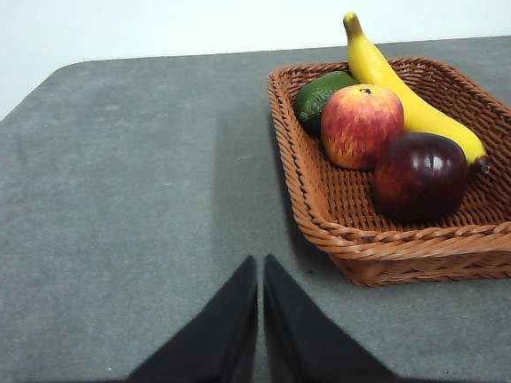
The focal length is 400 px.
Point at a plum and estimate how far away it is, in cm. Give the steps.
Location: (420, 174)
Edges: (419, 132), (419, 221)
Span in the image = 221 − 132 = 89 px
Actual span ≈ 6.2 cm
Depth = focal length × actual span / span in the image = 400 × 6.2 / 89 = 27.9 cm
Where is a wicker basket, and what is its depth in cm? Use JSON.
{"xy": [396, 251], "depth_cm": 20.7}
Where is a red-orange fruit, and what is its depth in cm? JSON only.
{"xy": [361, 126], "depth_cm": 32.3}
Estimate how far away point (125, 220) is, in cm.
32.7
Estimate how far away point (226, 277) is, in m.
0.272
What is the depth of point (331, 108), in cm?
34.3
